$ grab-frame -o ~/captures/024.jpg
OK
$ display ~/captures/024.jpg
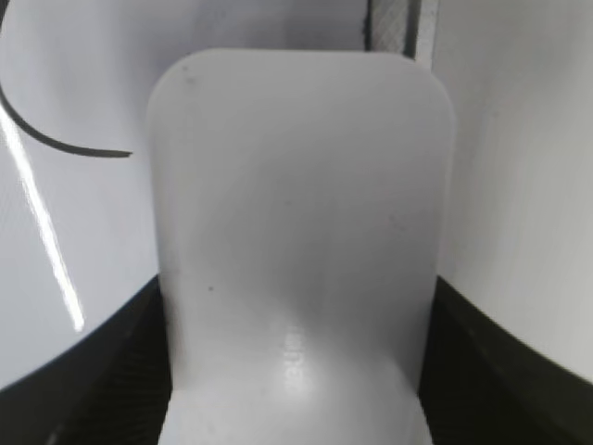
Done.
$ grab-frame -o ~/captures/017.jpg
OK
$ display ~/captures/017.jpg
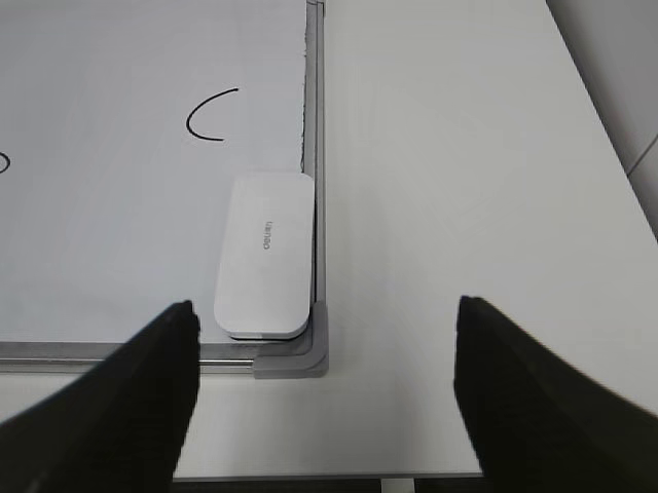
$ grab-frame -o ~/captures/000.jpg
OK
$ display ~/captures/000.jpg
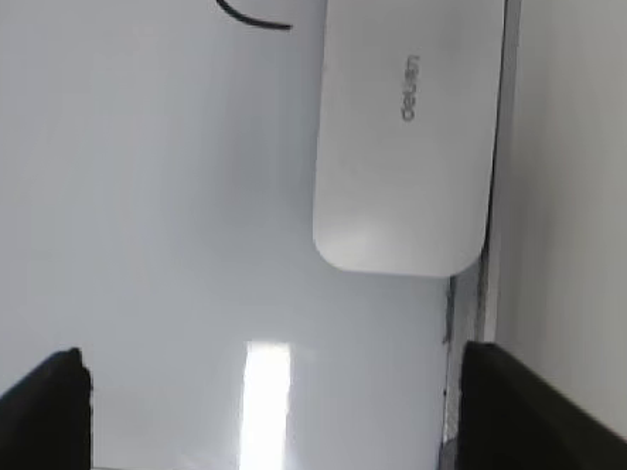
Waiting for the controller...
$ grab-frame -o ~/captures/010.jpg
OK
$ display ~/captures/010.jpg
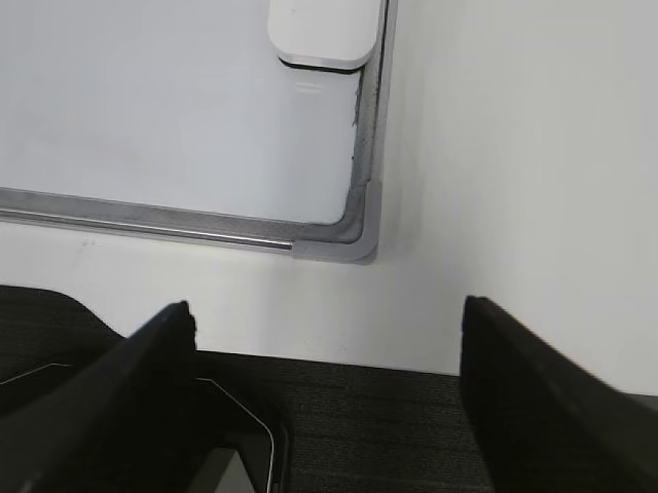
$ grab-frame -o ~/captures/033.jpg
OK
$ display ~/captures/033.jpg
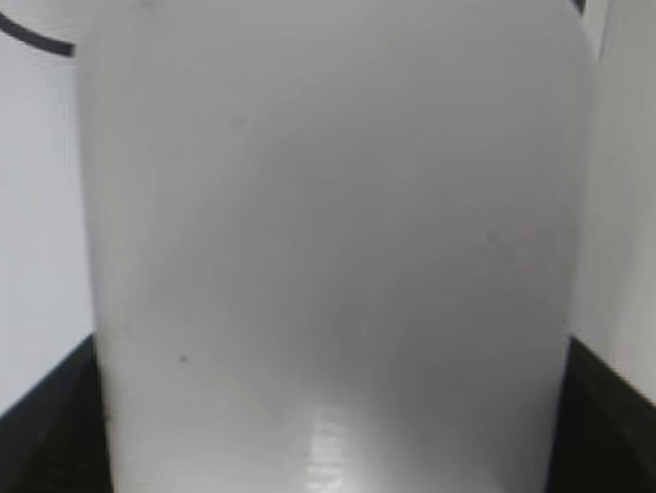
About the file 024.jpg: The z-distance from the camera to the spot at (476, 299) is 18 cm.
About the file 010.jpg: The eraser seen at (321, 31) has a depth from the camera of 28 cm.
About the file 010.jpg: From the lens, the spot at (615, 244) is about 30 cm away.
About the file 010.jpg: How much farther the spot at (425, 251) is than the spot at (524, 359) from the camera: 21 cm.
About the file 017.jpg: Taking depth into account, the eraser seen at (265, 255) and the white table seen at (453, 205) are 17 cm apart.
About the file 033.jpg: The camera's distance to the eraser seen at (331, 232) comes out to 9 cm.
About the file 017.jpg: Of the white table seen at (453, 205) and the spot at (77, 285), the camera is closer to the spot at (77, 285).
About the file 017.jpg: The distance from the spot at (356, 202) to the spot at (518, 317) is 15 cm.
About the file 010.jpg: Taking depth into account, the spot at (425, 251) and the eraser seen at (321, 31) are 14 cm apart.
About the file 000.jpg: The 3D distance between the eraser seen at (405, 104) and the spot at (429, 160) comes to 2 cm.
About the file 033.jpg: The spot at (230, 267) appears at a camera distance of 9 cm.
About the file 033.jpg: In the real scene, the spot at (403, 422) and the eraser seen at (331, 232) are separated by 3 cm, point to point.
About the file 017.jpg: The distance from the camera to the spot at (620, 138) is 47 cm.
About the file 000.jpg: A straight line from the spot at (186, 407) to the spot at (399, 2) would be 17 cm long.
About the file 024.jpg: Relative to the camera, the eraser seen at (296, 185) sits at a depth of 9 cm.
